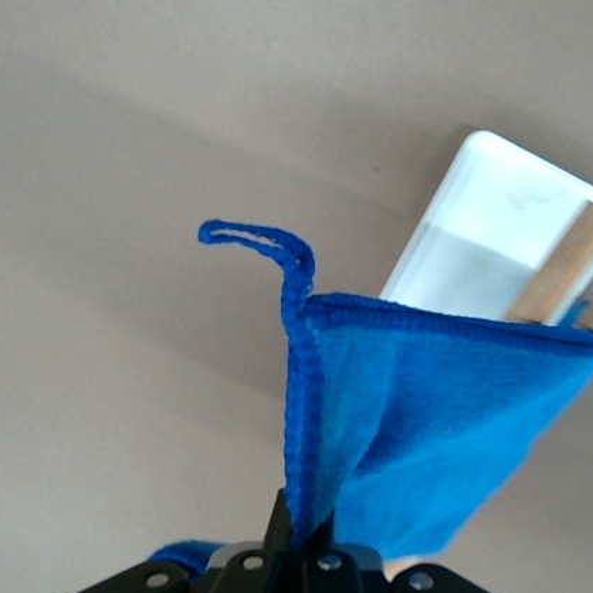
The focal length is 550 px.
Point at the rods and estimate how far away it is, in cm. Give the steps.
Position in the image: (568, 265)
Endpoints: (547, 258), (577, 280)
Size in the image = √((577 − 547)² + (280 − 258)²) = 37 px
True size ≈ 1.3 cm
Distance = focal length × true size ÷ size in the image = 550 × 1.3 ÷ 37 = 19.3 cm
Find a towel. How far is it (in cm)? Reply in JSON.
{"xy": [449, 427], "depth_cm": 20.5}
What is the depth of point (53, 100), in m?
0.325
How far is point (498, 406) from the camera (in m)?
0.216
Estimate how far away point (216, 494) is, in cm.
44.1
